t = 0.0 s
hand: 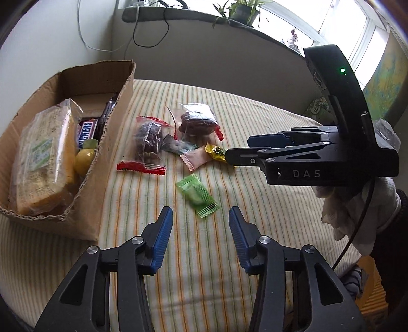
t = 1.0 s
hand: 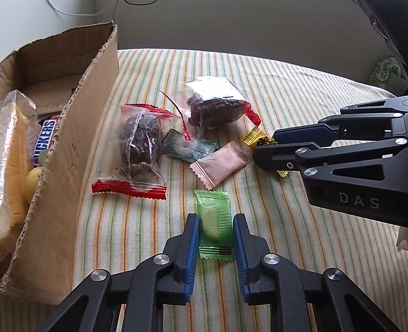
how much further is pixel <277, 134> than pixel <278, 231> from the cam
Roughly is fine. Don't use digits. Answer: thirty-six millimetres
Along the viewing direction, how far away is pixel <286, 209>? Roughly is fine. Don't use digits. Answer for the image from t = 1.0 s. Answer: one hundred forty-one millimetres
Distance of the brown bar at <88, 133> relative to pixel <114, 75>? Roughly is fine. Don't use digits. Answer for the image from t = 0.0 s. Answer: one hundred thirty-nine millimetres
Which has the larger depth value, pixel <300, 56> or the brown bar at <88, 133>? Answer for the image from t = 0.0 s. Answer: pixel <300, 56>
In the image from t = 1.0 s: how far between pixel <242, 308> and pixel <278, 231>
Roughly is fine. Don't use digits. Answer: fifty-seven millimetres
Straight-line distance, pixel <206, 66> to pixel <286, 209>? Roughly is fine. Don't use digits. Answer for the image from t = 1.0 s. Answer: one hundred ninety-six millimetres
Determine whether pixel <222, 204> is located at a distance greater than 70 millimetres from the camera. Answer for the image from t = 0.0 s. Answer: yep
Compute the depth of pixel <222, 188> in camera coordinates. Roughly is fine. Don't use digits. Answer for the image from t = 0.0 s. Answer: one hundred seventy-five millimetres
